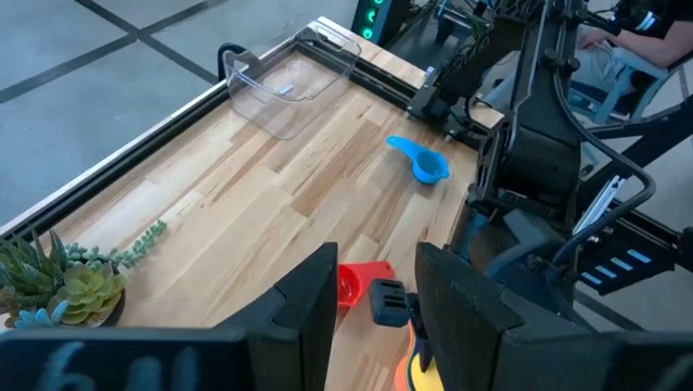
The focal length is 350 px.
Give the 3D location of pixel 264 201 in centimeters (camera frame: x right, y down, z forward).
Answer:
(-13.6, 1.0, 58.3)

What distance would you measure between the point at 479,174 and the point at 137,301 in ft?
1.45

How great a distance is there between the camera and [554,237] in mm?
234

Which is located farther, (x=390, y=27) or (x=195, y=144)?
(x=390, y=27)

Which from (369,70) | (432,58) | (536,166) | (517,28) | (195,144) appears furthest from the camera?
(432,58)

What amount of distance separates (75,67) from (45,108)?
0.978ft

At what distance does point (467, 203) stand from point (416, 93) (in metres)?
0.55

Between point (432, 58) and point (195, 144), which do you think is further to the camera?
point (432, 58)

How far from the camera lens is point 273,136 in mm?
671

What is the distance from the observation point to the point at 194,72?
6.345ft

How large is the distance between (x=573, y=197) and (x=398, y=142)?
0.44 meters

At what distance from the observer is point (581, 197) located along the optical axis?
29.37 inches

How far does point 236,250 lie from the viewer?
1.718 ft

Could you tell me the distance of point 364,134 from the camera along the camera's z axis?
73.5cm

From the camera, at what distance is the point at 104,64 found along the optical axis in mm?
1810

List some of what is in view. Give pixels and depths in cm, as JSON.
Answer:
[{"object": "red cup", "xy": [349, 285], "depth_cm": 52.0}]

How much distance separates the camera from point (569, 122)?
0.985 ft

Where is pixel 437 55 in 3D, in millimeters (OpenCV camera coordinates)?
(645, -987, 2480)
